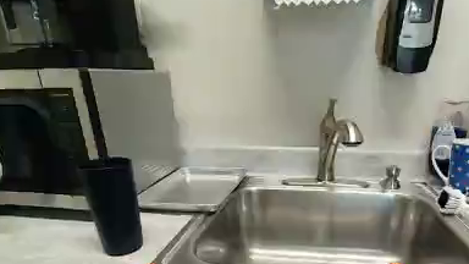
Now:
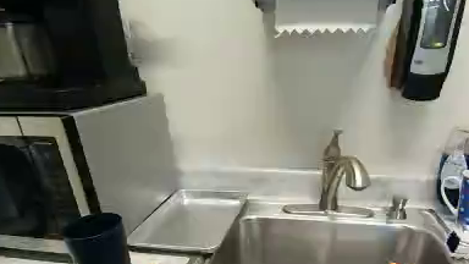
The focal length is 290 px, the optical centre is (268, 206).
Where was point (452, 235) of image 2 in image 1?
[442, 192]
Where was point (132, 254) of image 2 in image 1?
[139, 211]
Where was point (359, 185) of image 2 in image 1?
[353, 140]
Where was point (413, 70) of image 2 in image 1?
[402, 44]
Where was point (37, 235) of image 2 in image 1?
[48, 191]
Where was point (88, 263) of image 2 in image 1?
[101, 198]
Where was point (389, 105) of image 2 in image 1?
[380, 82]
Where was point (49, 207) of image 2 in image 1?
[61, 165]
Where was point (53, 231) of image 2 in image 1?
[64, 187]
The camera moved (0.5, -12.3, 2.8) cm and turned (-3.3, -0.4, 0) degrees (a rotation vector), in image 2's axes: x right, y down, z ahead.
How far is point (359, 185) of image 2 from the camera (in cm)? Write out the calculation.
Match in image 1: (353, 140)
Lens distortion: small
Without the rotation = (353, 140) rotated by (3.3, 0.4, 0) degrees = (356, 122)
Parallax in y = 122 - 185 = -63 px
Pixels from centre = 122 - 206 = -84 px
Depth = (focal length * move down - pixels from centre * move ahead) / parallax = (290 * (-12.3) - (-84) * 2.8) / (-63) = (-3567 - (-235.2)) / (-63) = -3331.8 / (-63) = 52.9 cm
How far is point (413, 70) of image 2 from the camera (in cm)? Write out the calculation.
Match in image 1: (402, 44)
Lens distortion: small
Without the rotation = (402, 44) rotated by (3.3, 0.4, 0) degrees = (409, 21)
Parallax in y = 21 - 70 = -49 px
Pixels from centre = 21 - 206 = -185 px
Depth = (focal length * move down - pixels from centre * move ahead) / parallax = (290 * (-12.3) - (-185) * 2.8) / (-49) = (-3567 - (-518)) / (-49) = -3049 / (-49) = 62.2 cm
